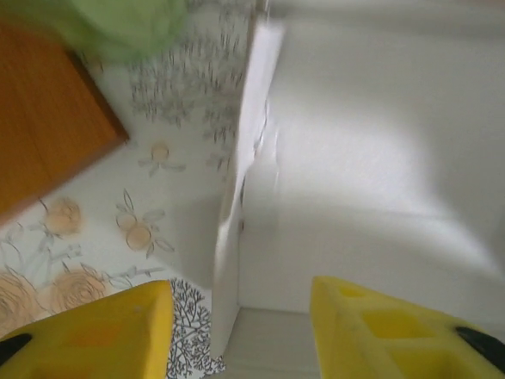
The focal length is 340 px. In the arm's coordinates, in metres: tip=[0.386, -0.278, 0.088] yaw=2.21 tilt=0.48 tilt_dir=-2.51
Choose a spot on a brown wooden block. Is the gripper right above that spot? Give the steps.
Brown wooden block: pixel (16, 112)
Where the gripper would land: (240, 248)
Offset right in the image ≈ -0.096 m
Offset up in the image ≈ 0.063 m
Image right, in the arm's axes = (cos(yaw), sin(yaw)) = (cos(2.21), sin(2.21)) = (-0.597, 0.803)
Image up, in the arm's axes = (-sin(yaw), cos(yaw)) = (-0.803, -0.597)
Move = offset right × image right + offset up × image up = -0.096 × (-0.597, 0.803) + 0.063 × (-0.803, -0.597) = (0.007, -0.115) m
Target = tip + move = (0.386, -0.278) + (0.007, -0.115) = (0.393, -0.393) m
Distance to move = √(0.007² + (-0.115)²) = 0.115 m
Lined up (within 0.02 m)? 0.115 ≥ 0.02, so no
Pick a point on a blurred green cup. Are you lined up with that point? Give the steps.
Blurred green cup: pixel (120, 4)
Where the gripper would land: (240, 248)
Offset right in the image ≈ -0.034 m
Offset up in the image ≈ 0.084 m
Image right, in the arm's axes = (cos(yaw), sin(yaw)) = (cos(2.21), sin(2.21)) = (-0.597, 0.803)
Image up, in the arm's axes = (-sin(yaw), cos(yaw)) = (-0.803, -0.597)
Move = offset right × image right + offset up × image up = -0.034 × (-0.597, 0.803) + 0.084 × (-0.803, -0.597) = (-0.047, -0.077) m
Target = tip + move = (0.386, -0.278) + (-0.047, -0.077) = (0.339, -0.355) m
Distance to move = √((-0.047)² + (-0.077)²) = 0.090 m
Lined up (within 0.02 m)? 0.090 ≥ 0.02, so no
